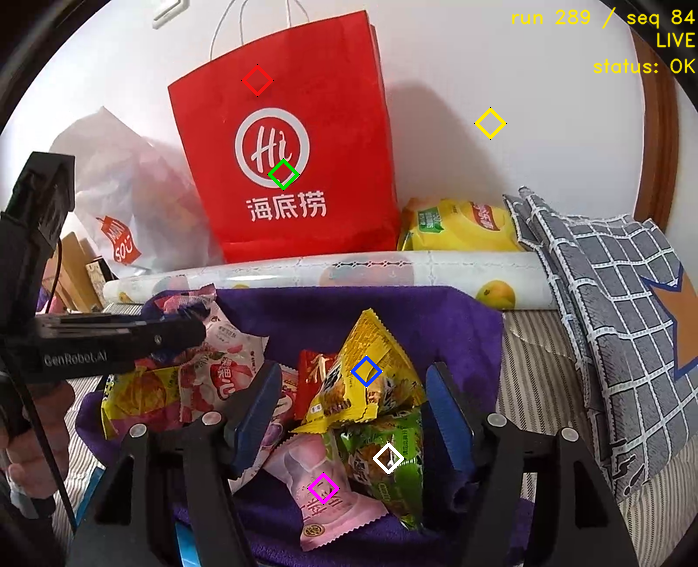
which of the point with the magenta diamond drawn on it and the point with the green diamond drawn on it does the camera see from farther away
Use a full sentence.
Comparing the point with the magenta diamond drawn on it with the point with the green diamond drawn on it, the object at greater depth is the point with the green diamond drawn on it.
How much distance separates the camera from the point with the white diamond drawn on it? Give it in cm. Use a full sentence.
The distance between the lens and the point with the white diamond drawn on it is 10.3 cm.
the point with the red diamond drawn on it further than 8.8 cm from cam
yep
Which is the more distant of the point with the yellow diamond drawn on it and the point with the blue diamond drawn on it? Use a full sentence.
Between the point with the blue diamond drawn on it and the point with the yellow diamond drawn on it, the one that lies farther from the camera is the point with the yellow diamond drawn on it.
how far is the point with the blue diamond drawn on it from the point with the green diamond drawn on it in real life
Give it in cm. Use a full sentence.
The real-world distance between the point with the green diamond drawn on it and the point with the blue diamond drawn on it is approximately 20.8 cm.
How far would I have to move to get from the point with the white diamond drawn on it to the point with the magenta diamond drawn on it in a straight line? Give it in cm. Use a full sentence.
The distance of the point with the white diamond drawn on it from the point with the magenta diamond drawn on it is about 4.0 cm.
